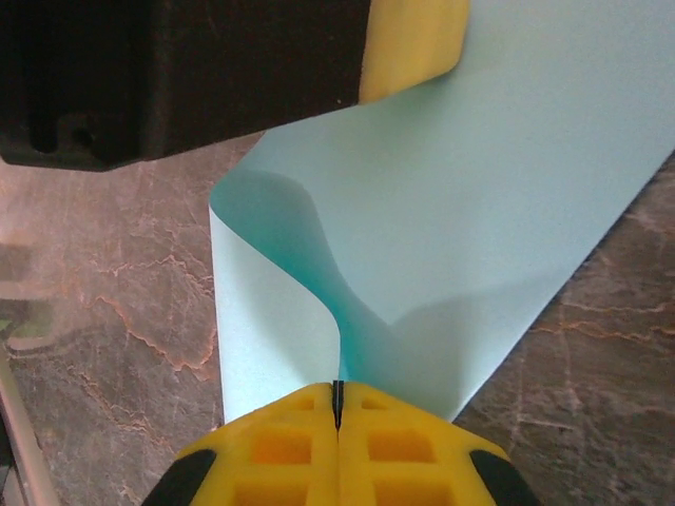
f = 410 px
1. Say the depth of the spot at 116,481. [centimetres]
17.4
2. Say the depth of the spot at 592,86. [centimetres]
7.7
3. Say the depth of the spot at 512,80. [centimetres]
8.6
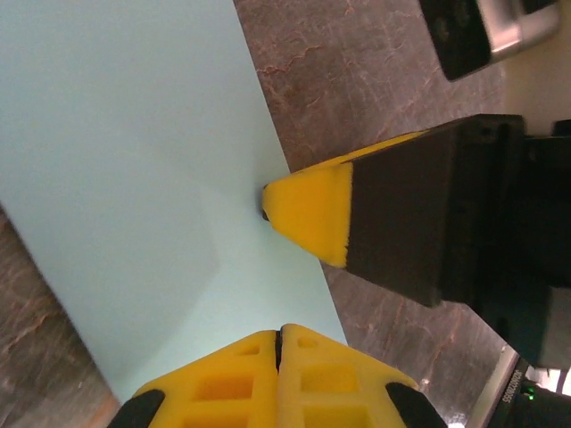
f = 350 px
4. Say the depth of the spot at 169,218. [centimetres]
11.4
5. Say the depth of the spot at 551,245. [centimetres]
9.2
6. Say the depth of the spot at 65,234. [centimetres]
9.4
